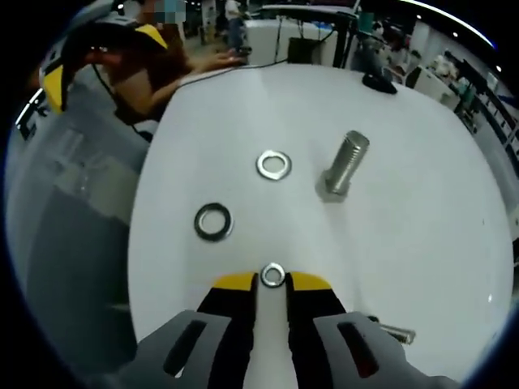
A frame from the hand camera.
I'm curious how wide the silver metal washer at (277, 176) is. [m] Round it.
The silver metal washer at (277, 176) measures 0.03 metres across.
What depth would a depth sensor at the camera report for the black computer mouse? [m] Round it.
The range from the camera to the black computer mouse is 0.27 metres.
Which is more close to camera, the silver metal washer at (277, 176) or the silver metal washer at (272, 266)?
Between the silver metal washer at (277, 176) and the silver metal washer at (272, 266), the one more in the foreground is the silver metal washer at (272, 266).
